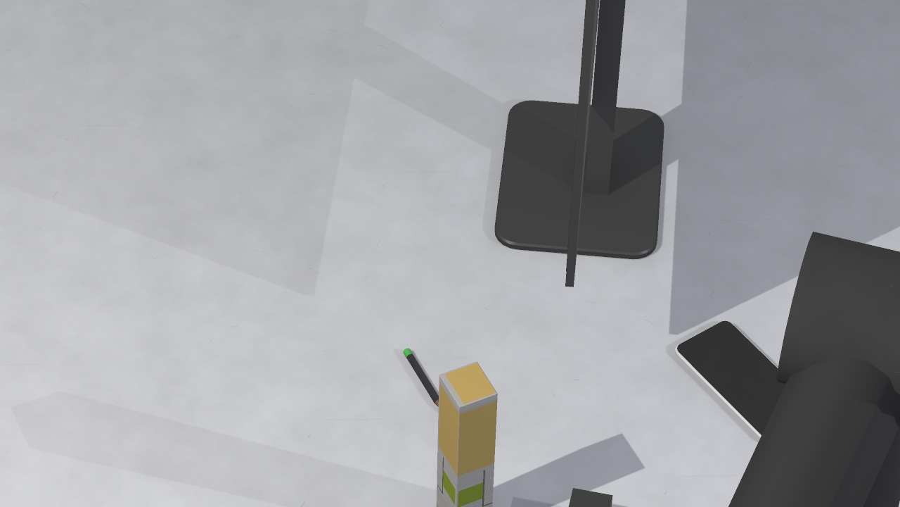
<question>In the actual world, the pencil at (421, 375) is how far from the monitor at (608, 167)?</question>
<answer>0.32m.</answer>
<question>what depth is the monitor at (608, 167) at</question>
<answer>2.66m.</answer>
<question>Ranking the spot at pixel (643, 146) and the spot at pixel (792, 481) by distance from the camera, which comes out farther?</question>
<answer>The spot at pixel (643, 146).</answer>
